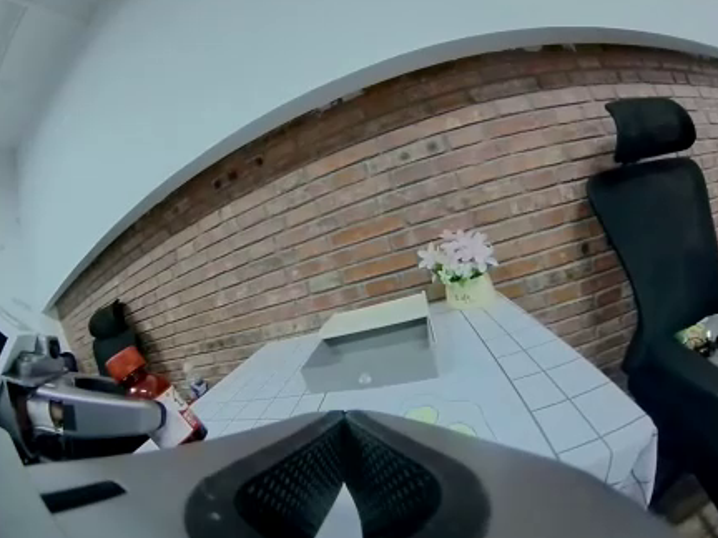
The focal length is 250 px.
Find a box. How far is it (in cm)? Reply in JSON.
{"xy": [376, 346], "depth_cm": 54.5}
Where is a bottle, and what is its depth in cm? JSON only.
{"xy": [183, 429], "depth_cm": 17.4}
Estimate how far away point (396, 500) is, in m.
0.069
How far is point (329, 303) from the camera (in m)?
0.844
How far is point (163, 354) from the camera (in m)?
1.167
